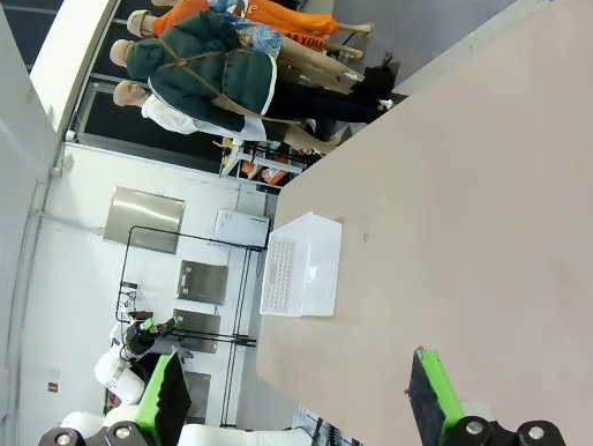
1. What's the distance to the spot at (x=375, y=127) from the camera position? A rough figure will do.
0.8 m
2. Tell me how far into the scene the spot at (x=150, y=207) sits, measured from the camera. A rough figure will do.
4.2 m
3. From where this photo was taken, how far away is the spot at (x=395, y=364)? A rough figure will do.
0.6 m
